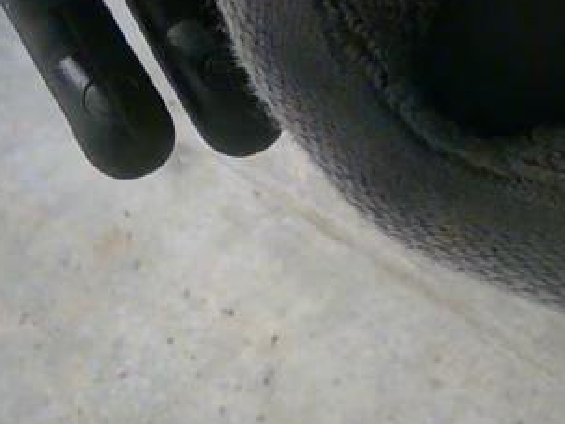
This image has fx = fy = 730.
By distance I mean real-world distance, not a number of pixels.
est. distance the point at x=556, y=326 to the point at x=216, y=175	0.42 m
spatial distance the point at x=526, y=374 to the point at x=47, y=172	0.63 m
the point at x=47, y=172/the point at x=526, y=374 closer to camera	the point at x=526, y=374
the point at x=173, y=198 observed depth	0.88 m
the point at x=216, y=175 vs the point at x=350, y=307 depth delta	0.12 m
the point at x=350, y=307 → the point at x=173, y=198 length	0.26 m
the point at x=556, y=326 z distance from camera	0.69 m
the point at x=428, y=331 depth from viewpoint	0.73 m
